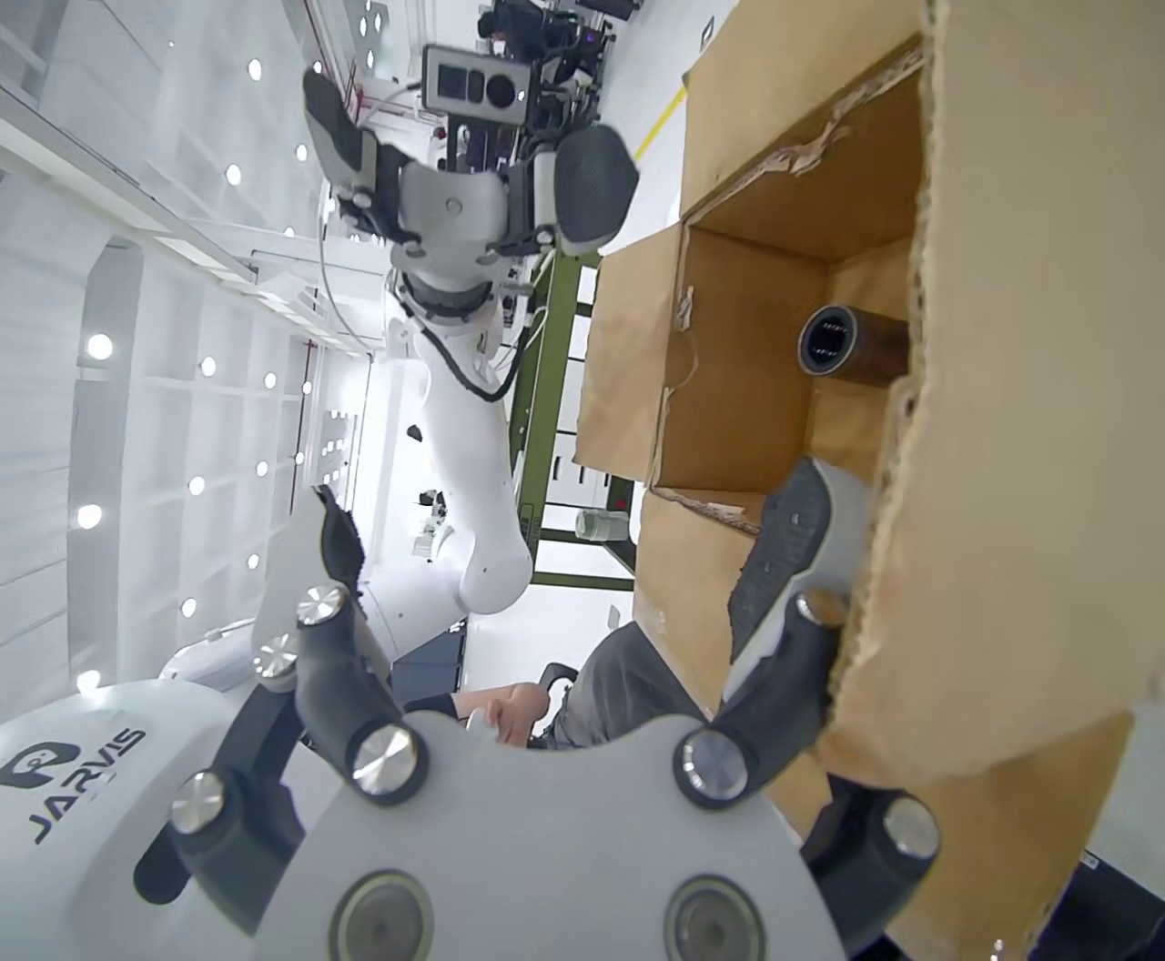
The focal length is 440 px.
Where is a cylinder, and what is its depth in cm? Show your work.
Pixel: (843, 341)
Endpoints: (849, 380), (861, 310)
Size in pixels = √((861 − 849)² + (380 − 310)²) = 71 px
True size ≈ 5.1 cm
Depth = focal length × true size ÷ size in pixels = 440 × 5.1 ÷ 71 = 31.6 cm
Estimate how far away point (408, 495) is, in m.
6.282
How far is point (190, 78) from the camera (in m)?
3.474
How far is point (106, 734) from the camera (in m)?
0.208
